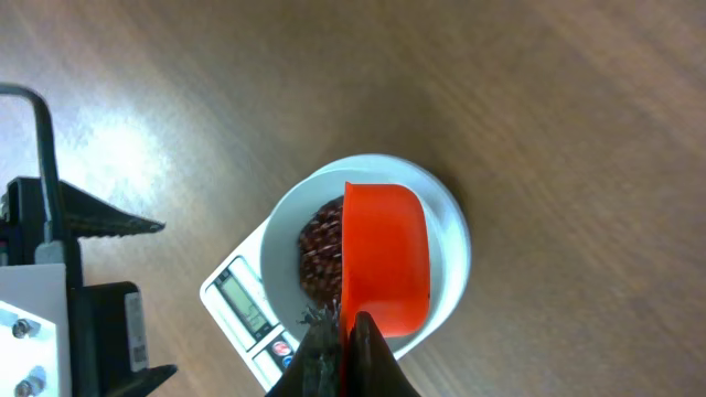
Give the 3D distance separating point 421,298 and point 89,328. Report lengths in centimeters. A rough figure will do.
12 centimeters
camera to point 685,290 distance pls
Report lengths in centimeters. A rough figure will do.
25 centimeters
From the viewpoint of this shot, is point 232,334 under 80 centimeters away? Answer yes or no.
yes
